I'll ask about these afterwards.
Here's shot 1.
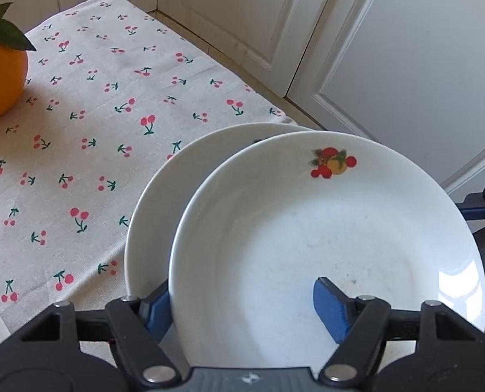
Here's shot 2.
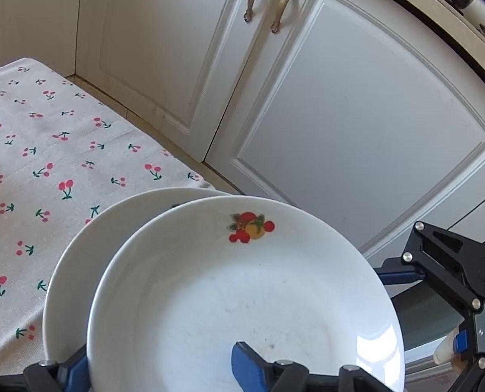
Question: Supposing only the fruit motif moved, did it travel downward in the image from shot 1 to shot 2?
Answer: yes

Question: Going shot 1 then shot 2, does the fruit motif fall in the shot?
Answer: yes

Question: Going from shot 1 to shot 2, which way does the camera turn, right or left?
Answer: right

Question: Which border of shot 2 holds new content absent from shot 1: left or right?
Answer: right

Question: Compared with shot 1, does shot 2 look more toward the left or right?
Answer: right

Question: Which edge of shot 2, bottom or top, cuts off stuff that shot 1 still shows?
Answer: bottom

